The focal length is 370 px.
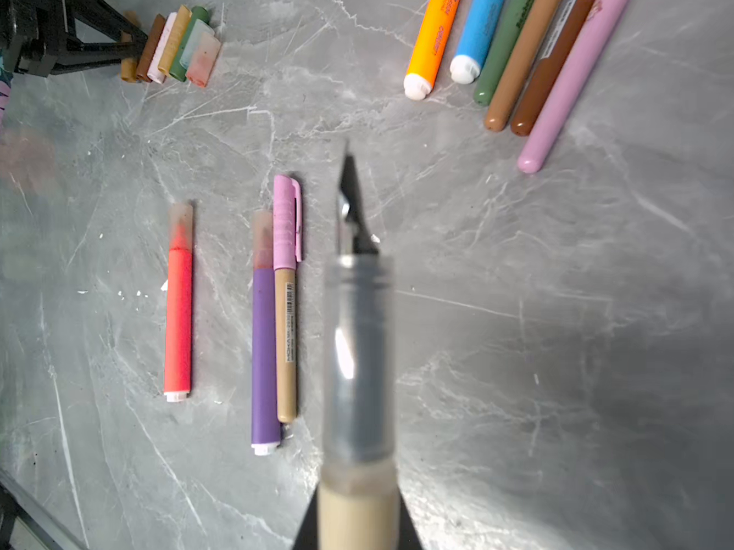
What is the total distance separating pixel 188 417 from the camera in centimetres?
24.2

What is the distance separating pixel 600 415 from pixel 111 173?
1.379ft

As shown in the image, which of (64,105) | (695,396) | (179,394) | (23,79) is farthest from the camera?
(23,79)

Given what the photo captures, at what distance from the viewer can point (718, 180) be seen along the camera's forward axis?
0.463ft

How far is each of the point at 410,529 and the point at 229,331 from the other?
0.193 meters

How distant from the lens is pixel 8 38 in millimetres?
273

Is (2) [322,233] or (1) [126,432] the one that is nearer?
(2) [322,233]

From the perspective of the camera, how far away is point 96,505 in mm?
268

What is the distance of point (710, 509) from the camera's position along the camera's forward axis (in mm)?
124

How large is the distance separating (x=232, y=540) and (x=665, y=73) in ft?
0.983

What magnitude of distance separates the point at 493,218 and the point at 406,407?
9.3 cm

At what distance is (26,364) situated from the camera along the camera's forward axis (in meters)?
0.362

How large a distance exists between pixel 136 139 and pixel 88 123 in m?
0.110

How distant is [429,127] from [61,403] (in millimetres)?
375

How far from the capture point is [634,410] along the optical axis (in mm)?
138

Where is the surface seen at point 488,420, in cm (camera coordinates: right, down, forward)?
(5.2, 5.9, 15.9)

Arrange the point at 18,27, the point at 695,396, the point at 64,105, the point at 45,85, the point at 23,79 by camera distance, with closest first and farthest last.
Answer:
1. the point at 695,396
2. the point at 18,27
3. the point at 64,105
4. the point at 45,85
5. the point at 23,79

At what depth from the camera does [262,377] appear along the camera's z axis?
0.204 metres

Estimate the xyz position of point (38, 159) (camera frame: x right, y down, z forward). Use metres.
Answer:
(-0.405, -0.133, 0.443)

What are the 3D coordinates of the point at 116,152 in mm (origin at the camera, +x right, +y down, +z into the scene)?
(-245, -112, 355)

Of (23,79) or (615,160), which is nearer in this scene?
(615,160)

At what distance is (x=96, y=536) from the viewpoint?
0.261 m
